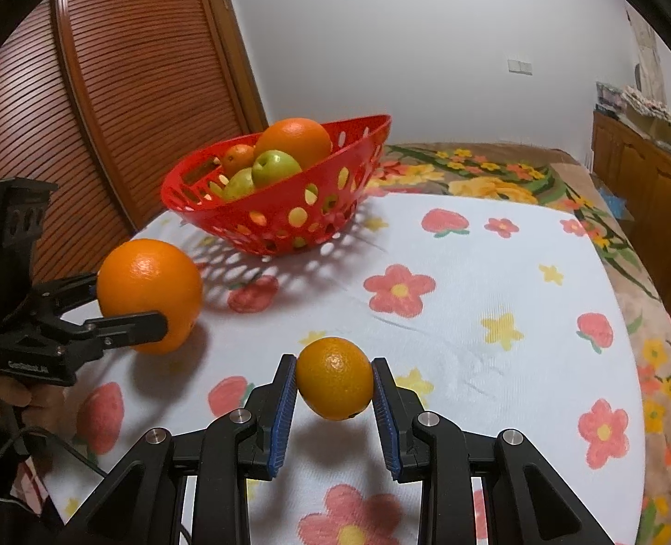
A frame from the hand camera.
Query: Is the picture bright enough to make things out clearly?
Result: Yes, the scene is well lit and the nearby objects are easy to see.
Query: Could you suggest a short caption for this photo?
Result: Grippers handling fruit
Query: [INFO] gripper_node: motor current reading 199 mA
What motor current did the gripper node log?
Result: 199 mA
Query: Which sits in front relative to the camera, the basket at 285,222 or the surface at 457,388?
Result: Pretty sure it's the surface at 457,388.
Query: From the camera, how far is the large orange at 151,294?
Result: Maybe 14.3 centimetres.
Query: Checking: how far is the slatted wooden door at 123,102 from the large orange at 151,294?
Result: roughly 91.9 centimetres
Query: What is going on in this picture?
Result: Two black grippers each hold an orange fruit above a floral-covered table, with a red basket of fruit behind them.
